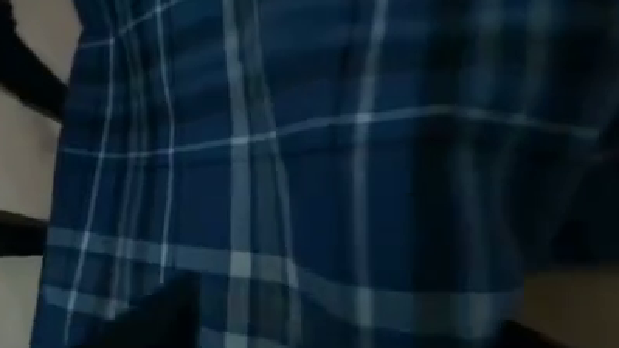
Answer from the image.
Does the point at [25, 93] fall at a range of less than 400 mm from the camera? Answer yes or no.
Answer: Yes
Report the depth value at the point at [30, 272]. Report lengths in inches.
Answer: 9.1 in
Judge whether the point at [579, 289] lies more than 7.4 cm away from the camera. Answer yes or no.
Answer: Yes
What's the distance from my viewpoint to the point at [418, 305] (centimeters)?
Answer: 8.2 cm
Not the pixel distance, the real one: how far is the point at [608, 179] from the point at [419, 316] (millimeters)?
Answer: 62 mm
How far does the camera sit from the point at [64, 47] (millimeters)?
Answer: 245 mm
